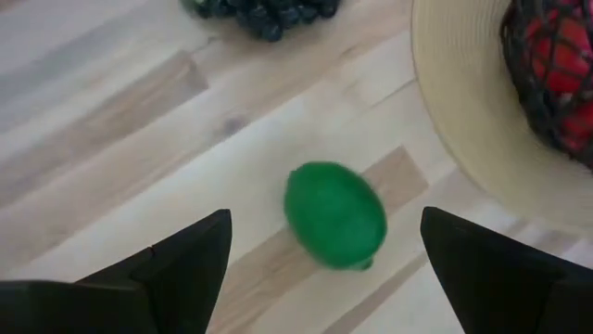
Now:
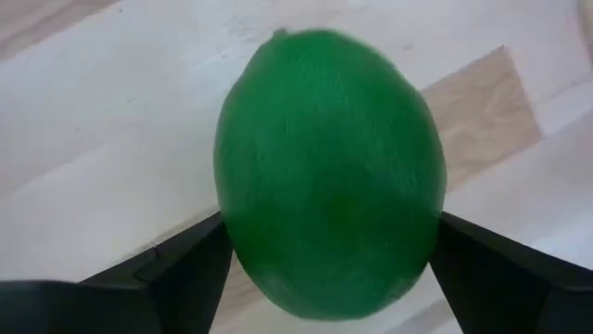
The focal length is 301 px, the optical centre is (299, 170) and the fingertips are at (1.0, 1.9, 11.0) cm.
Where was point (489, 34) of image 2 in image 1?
[392, 139]
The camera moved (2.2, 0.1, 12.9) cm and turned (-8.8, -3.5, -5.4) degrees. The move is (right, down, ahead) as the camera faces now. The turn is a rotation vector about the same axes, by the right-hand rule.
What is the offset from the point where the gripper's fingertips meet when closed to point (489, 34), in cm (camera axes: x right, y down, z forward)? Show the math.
Same point in image 1: (392, 139)
Lens distortion: small
Without the rotation = (392, 139) rotated by (8.8, 3.5, 5.4) degrees = (420, 100)
Parallax in x = 420 - 489 = -69 px
Pixels from centre = 420 - 299 = 121 px
Depth = (focal length * move right - pixels from centre * move ahead) / parallax = (301 * 2.2 - 121 * 12.9) / (-69) = (662.2 - 1560.9) / (-69) = -898.7 / (-69) = 13.0 cm
Right of the camera = (x - centre x) * depth / focal length = (489 - 299) * 13.0 / 301 = 8.2 cm
Down from the camera = (y - centre y) * depth / focal length = (34 - 170) * 13.0 / 301 = -5.9 cm
Offset = (right, down, depth) - fingertips = (8.2, -5.9, 13.0) - (1.0, 1.9, 11.0) = (7.2, -7.8, 2.0) cm
Between the fingers? no
